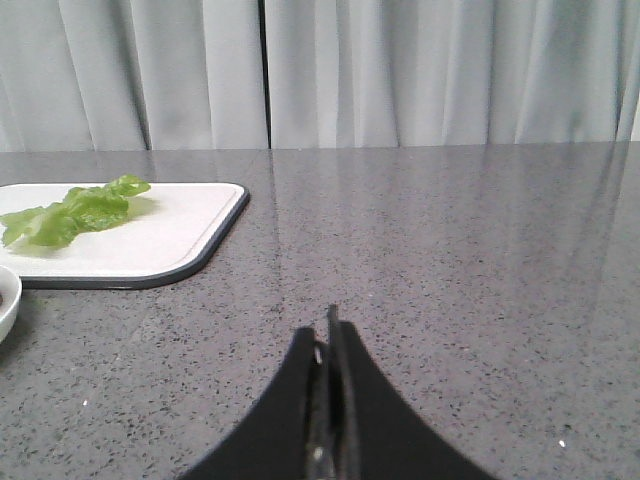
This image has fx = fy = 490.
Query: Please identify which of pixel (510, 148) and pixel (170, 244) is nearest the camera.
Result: Pixel (170, 244).
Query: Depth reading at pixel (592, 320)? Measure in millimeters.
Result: Around 306 millimeters.
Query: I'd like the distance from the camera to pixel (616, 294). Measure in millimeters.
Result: Around 333 millimeters.
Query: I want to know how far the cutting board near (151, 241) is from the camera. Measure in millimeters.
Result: Around 422 millimeters.
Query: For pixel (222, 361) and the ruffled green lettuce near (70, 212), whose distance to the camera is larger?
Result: The ruffled green lettuce near (70, 212).
